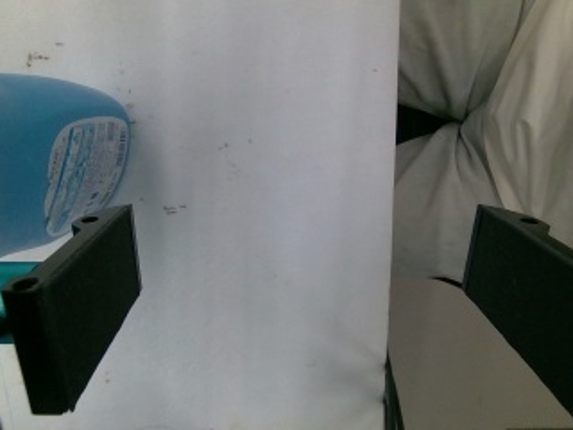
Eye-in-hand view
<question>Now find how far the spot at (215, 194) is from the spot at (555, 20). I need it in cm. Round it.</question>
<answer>35</answer>
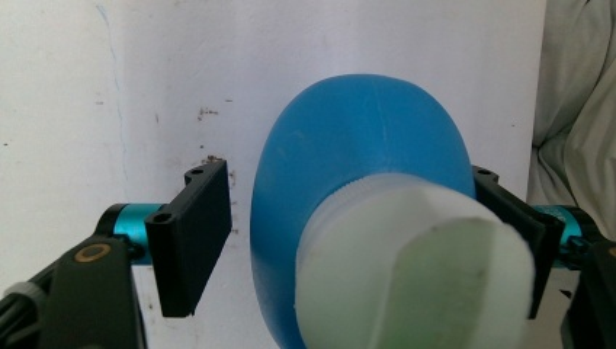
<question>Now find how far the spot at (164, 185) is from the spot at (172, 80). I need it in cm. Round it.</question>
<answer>7</answer>
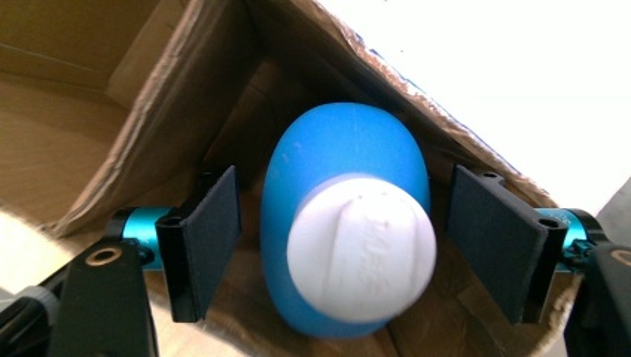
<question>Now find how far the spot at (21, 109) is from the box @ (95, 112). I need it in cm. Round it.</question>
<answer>6</answer>
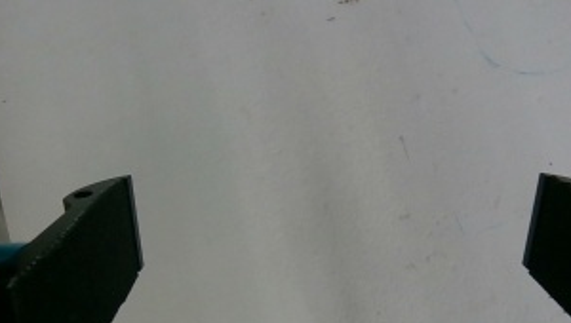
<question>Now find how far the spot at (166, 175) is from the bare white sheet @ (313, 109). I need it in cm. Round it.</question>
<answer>10</answer>
